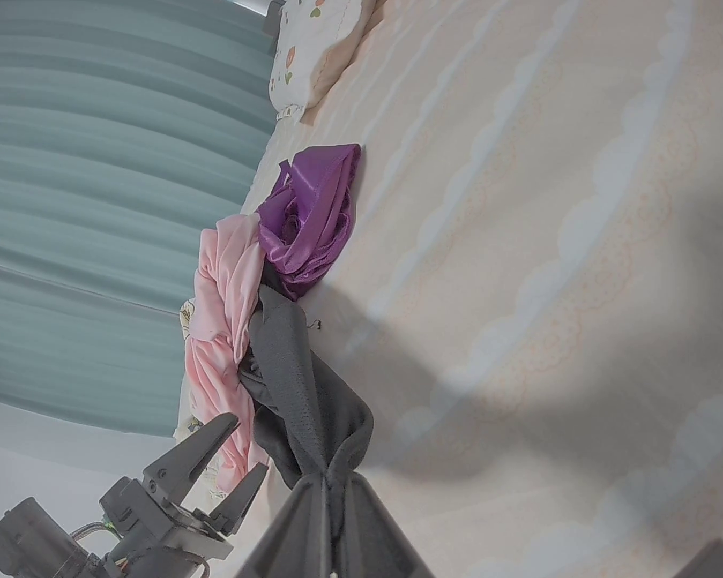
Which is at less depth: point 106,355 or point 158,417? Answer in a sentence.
Point 106,355 is in front.

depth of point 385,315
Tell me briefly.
Approximately 0.17 m.

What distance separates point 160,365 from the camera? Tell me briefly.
Roughly 1.73 m.

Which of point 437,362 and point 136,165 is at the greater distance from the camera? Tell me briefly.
Point 136,165, by depth.

